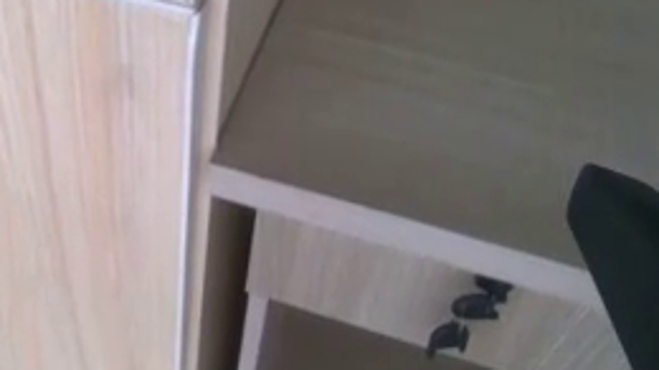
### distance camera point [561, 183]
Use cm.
about 49.6 cm

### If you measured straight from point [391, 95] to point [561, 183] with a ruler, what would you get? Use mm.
about 107 mm

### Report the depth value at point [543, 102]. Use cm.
about 53.6 cm

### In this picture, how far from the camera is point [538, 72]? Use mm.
about 552 mm

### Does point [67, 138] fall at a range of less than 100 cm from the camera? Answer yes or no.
yes

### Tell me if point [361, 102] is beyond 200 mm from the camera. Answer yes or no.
yes

